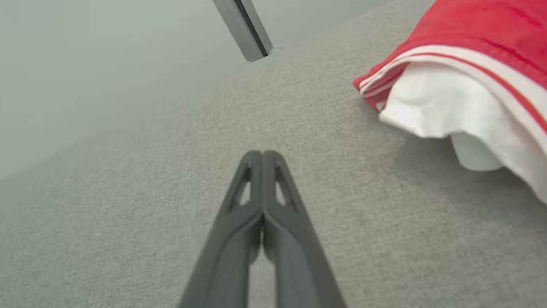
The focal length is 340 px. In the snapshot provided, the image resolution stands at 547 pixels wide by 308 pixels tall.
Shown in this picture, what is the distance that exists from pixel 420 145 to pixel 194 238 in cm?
15.0

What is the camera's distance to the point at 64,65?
70.6cm

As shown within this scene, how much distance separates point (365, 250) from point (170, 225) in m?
0.14

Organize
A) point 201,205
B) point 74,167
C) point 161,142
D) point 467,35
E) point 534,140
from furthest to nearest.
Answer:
point 74,167
point 161,142
point 201,205
point 467,35
point 534,140

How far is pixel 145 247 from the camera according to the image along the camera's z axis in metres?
0.24

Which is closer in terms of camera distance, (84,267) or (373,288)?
(373,288)

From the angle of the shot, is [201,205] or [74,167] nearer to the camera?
[201,205]

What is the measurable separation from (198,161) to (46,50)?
2.009 ft

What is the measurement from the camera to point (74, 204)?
1.075ft

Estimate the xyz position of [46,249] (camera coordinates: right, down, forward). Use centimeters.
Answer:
(-19.8, 8.3, 29.2)

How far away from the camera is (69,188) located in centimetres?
36.1

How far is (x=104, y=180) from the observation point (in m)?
0.34

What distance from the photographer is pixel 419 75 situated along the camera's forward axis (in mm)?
163

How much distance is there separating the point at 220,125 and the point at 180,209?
0.303 ft

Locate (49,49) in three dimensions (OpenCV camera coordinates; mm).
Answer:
(-465, -216, 683)

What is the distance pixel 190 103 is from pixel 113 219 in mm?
158

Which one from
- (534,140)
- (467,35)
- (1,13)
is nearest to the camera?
(534,140)

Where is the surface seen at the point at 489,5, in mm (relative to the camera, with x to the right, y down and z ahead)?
(105, -73, 164)

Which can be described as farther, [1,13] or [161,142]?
[1,13]

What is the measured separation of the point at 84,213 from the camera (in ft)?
1.00

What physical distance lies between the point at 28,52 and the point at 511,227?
852 mm

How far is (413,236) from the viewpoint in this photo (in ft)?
0.54

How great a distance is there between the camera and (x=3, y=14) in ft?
2.08
